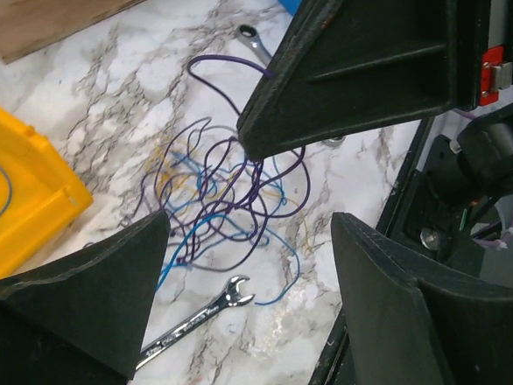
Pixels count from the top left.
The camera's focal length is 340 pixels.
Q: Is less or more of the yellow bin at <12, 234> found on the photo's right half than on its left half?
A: less
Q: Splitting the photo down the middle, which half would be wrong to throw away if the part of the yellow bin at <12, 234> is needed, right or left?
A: left
